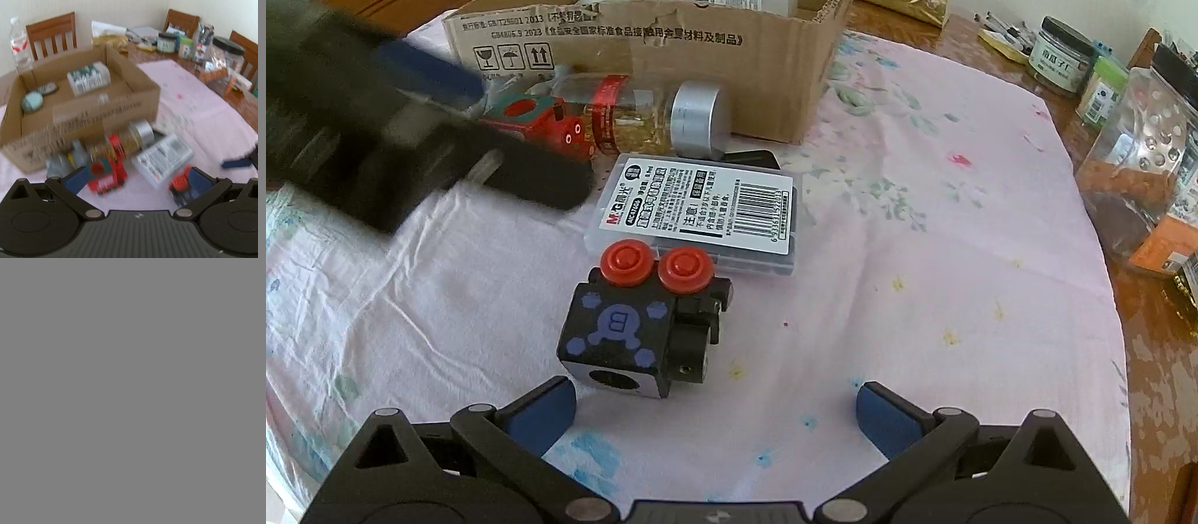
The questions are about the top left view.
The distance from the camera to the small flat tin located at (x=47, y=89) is 32.3 cm.
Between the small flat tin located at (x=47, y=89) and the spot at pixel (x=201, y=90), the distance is 38.6 cm.
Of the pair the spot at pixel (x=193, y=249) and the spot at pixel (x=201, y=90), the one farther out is the spot at pixel (x=201, y=90).
